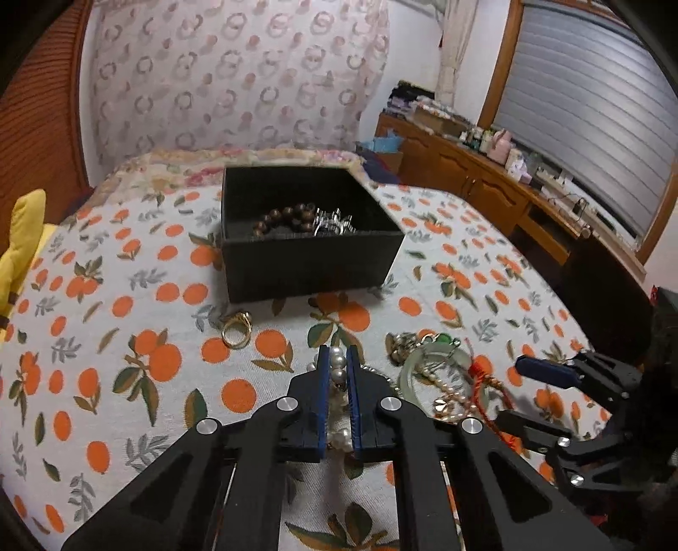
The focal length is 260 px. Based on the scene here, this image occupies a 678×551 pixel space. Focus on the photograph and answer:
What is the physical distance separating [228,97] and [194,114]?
279 mm

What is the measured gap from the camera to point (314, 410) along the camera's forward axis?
7.4cm

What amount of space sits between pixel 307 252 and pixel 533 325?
0.867 feet

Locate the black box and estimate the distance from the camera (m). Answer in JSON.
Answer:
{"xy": [314, 263], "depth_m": 0.177}

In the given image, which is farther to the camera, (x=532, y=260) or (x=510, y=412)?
(x=532, y=260)

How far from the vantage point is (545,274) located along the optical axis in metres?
1.28

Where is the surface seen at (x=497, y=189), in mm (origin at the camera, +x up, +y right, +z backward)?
(544, 872, -1167)

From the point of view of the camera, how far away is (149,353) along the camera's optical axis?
136 millimetres

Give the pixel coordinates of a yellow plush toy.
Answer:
[21, 237]

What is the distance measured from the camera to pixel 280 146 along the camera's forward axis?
183.9 centimetres

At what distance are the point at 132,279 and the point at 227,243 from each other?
0.385 ft

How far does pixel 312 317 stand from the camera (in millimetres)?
189

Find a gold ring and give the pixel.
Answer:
[236,333]

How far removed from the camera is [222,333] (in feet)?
0.53

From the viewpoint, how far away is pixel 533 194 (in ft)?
3.30

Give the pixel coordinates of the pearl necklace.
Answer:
(338, 375)

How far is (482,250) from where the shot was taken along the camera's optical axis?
0.33 m

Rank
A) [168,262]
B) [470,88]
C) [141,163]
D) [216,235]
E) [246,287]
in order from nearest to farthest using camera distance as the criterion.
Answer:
[246,287] → [168,262] → [216,235] → [141,163] → [470,88]

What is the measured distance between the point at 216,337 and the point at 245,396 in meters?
0.05

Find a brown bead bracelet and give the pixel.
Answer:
(280, 216)

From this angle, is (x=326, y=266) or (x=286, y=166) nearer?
(x=326, y=266)

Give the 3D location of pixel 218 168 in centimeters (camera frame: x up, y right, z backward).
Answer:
(53.9, -54.1, -99.2)
